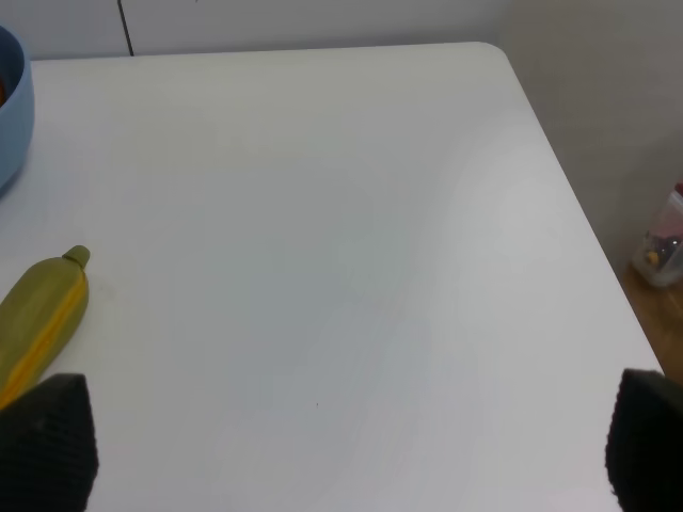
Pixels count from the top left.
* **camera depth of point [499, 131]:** 0.62 metres
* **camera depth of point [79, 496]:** 0.11 metres
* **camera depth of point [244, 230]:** 0.53 metres
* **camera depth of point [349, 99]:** 0.64 metres
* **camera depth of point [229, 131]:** 0.60 metres
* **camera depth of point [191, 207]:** 0.54 metres
